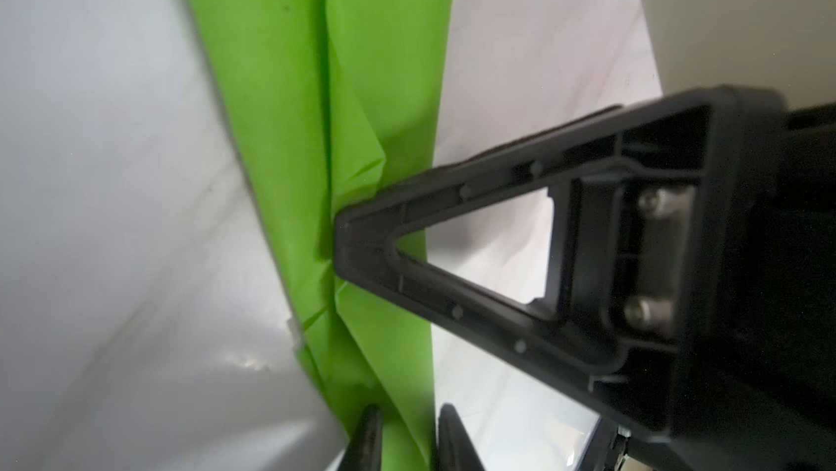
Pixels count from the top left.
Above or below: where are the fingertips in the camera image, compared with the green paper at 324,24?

In the camera image, the fingertips are below the green paper at 324,24.

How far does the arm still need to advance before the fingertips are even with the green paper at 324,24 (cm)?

Looking down the gripper's axis, the fingertips are behind the green paper at 324,24 by 1.8 centimetres.

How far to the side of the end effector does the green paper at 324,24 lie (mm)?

Taken left-right from the claw, the green paper at 324,24 is located 17 millimetres left.

